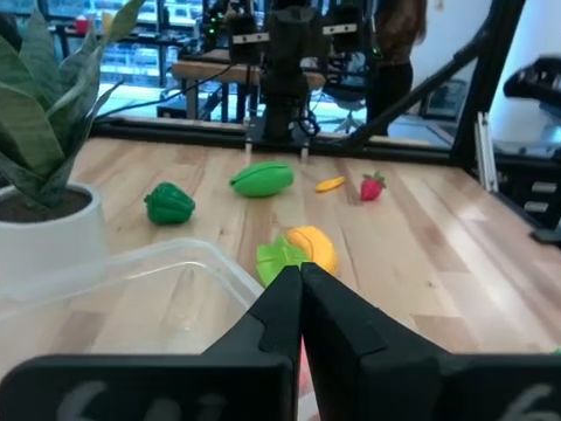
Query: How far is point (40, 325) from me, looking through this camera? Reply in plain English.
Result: Around 0.29 m.
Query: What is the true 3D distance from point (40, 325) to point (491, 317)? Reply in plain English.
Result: Roughly 0.39 m in a straight line.
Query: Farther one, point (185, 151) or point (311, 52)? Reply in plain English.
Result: Point (185, 151), I'd say.
